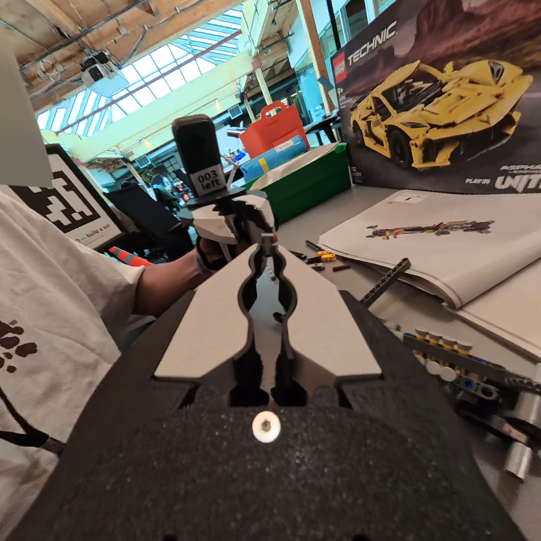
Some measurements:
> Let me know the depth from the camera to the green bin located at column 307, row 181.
54.2 centimetres
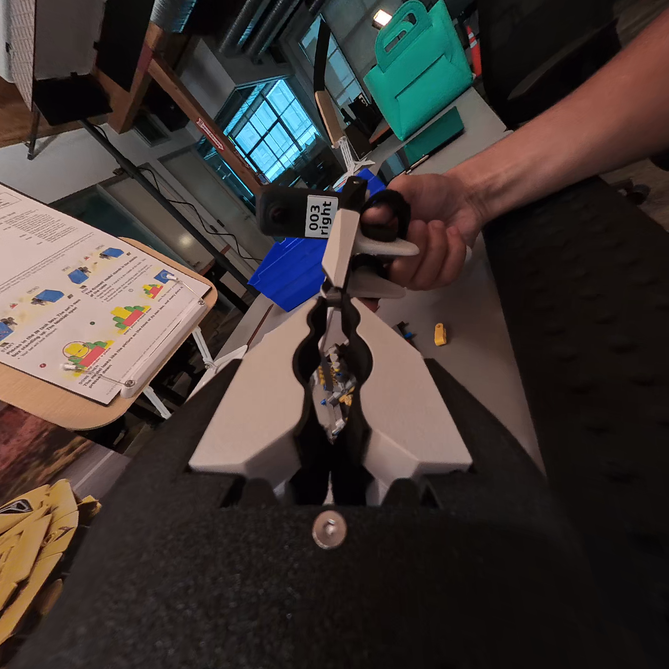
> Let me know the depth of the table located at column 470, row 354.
22.8 centimetres
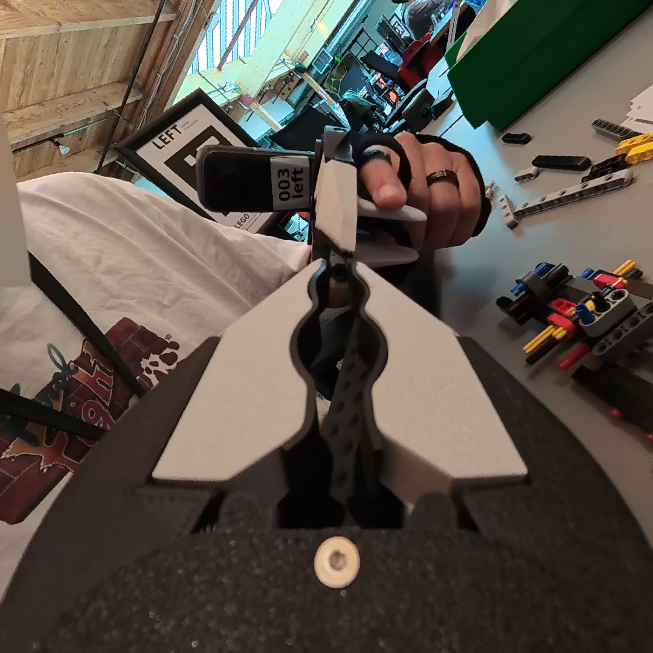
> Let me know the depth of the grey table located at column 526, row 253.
26.6 centimetres
